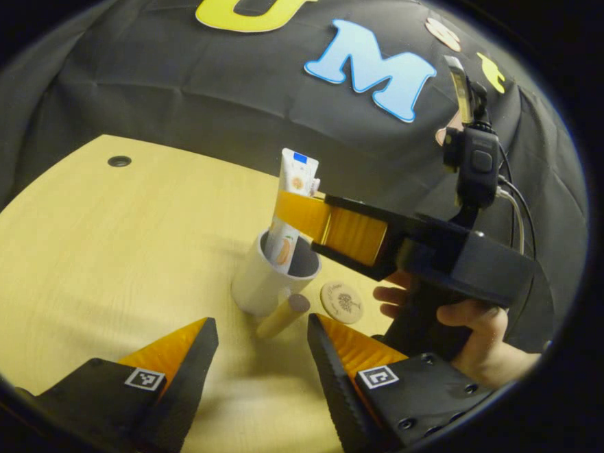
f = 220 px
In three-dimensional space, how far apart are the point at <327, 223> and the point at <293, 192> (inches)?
About 4.0 inches
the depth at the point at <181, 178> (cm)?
About 41.8 centimetres
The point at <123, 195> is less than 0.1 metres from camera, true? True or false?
False
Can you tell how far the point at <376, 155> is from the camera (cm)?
About 69.7 centimetres
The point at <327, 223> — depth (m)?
About 0.139 metres
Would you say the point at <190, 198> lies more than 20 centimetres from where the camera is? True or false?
True
